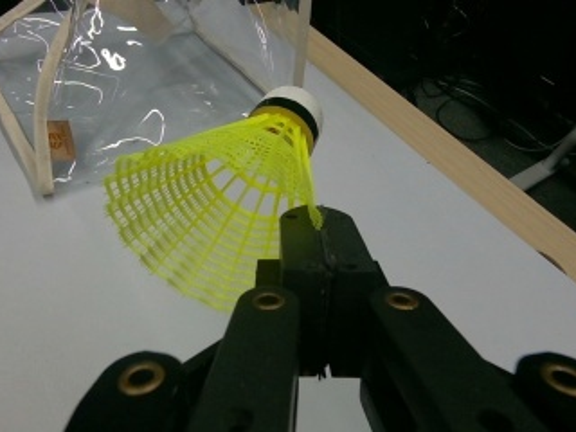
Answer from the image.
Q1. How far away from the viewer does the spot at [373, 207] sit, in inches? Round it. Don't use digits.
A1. Fourteen inches

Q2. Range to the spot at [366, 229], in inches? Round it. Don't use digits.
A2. Thirteen inches

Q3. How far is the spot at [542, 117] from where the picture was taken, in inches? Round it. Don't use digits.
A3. Sixty-nine inches

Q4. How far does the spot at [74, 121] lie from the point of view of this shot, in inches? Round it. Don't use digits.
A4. Fourteen inches

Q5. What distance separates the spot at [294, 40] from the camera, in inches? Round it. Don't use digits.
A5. Fifteen inches

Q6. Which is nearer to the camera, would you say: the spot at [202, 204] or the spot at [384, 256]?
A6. The spot at [202, 204]

